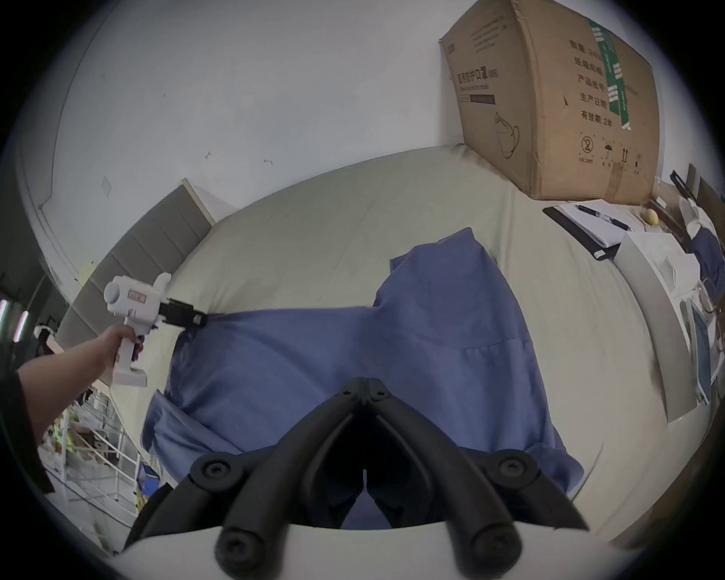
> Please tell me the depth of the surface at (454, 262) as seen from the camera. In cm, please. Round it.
about 27 cm
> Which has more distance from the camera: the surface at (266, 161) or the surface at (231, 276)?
the surface at (266, 161)
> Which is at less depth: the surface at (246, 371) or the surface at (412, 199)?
the surface at (246, 371)
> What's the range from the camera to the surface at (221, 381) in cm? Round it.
about 27 cm
